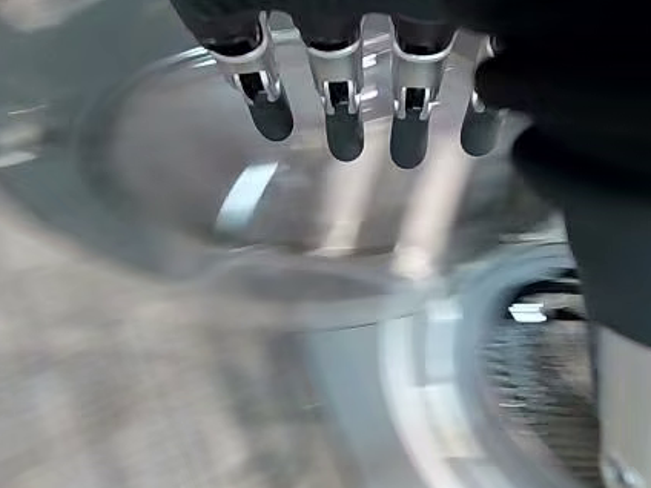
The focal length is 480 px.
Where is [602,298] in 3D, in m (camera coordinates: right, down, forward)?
(0.036, 0.007, 0.060)

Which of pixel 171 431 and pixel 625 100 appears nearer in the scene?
pixel 625 100

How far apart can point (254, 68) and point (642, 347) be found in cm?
12.0

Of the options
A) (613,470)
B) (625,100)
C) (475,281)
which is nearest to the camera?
(625,100)

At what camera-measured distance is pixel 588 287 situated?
6.3 cm

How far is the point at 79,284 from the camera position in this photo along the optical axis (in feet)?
2.047

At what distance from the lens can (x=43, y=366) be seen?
574mm

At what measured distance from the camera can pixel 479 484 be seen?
1.708ft

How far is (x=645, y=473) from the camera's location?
0.068 metres

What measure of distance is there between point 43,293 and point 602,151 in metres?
0.654

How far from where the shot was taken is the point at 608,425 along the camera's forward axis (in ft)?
0.236

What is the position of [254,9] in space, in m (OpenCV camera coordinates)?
(-0.012, -0.042, 0.086)

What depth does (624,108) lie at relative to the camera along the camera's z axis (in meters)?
0.046

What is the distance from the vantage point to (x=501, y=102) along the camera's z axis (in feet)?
0.212

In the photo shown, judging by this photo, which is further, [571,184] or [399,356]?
[399,356]

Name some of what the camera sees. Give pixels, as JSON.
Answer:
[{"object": "door glass", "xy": [115, 135]}]

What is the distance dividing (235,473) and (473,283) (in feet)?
1.289

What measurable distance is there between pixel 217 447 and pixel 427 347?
11.81 inches
